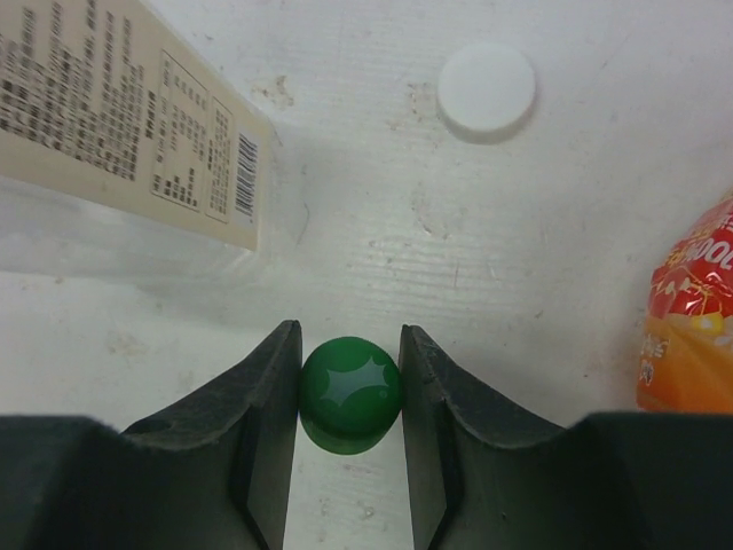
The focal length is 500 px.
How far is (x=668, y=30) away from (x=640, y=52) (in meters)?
0.013

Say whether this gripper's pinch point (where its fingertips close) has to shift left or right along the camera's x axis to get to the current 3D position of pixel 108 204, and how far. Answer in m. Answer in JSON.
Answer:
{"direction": "left", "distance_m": 0.054}

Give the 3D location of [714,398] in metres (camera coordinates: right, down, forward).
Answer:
(0.093, 0.033, 0.133)

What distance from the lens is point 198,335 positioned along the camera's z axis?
0.220 m

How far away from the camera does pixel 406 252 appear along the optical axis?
0.208 metres

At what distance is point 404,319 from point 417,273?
2.0cm

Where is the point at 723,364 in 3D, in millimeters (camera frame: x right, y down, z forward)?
(95, 24, 133)

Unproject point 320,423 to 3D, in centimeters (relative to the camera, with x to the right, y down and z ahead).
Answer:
(-1.2, 3.8, 12.7)

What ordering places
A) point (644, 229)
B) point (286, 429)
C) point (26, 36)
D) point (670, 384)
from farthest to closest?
point (644, 229) > point (670, 384) > point (286, 429) > point (26, 36)

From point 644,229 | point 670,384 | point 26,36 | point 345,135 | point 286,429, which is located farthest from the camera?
point 345,135

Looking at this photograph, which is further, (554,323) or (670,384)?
(554,323)

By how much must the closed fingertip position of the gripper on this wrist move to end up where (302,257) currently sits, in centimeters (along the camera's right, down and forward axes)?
(-2.3, -2.6, 6.6)

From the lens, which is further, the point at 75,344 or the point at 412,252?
the point at 75,344

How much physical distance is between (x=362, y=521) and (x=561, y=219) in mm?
146

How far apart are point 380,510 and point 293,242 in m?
0.117

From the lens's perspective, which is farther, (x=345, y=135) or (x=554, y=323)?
(x=345, y=135)

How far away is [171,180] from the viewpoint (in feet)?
0.440

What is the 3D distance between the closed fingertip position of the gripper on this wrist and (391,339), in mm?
59

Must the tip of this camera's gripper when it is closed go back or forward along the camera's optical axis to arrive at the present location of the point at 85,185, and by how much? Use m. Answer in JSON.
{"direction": "back", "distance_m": 0.046}

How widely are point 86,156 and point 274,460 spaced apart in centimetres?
7.4

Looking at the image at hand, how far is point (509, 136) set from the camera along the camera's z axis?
204mm

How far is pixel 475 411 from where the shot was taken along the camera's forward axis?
0.272ft

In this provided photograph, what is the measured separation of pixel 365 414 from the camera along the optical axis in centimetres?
12.7

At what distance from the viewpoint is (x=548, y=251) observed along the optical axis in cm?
19.9

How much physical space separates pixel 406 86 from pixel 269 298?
0.357ft

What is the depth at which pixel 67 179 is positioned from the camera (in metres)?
0.099

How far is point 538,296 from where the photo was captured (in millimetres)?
198
